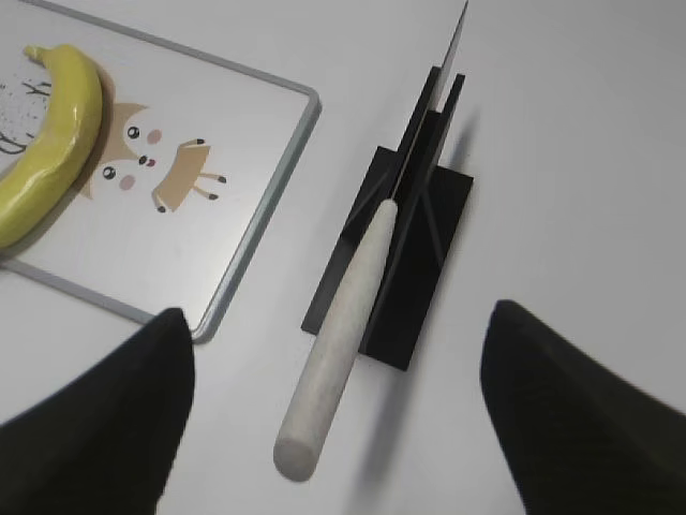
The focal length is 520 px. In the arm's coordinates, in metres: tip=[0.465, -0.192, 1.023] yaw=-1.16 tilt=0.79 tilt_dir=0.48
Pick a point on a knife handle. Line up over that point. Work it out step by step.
Knife handle: pixel (343, 322)
Spot straight below the gripper: (360, 404)
Offset right in the picture ~ -0.004 m
Offset up in the picture ~ 0.026 m
Picture right, in the arm's axes = (cos(yaw), sin(yaw)) = (cos(-1.16), sin(-1.16)) = (0.399, -0.917)
Picture up, in the arm's axes = (-sin(yaw), cos(yaw)) = (0.917, 0.399)
Move = offset right * picture right + offset up * picture up = -0.004 * (0.399, -0.917) + 0.026 * (0.917, 0.399) = (0.022, 0.014) m
Target = tip + move = (0.465, -0.192) + (0.022, 0.014) = (0.487, -0.178) m
Distance to move = sqrt(0.022**2 + 0.014**2) = 0.026 m
Lined up to begin with (within 0.02 m)? 0.026 >= 0.02, so no
